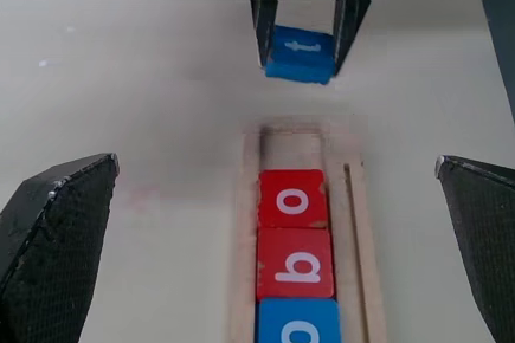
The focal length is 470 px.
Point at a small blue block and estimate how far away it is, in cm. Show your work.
Location: (297, 329)
Endpoints: (257, 341), (340, 341)
Size in the image = 340 - 257 = 83 px
Actual size: about 3.1 cm
Depth = focal length * actual size / size in the image = 470 * 3.1 / 83 = 17.6 cm
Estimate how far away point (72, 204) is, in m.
0.077
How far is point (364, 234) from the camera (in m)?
0.202
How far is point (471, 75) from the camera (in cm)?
26.8
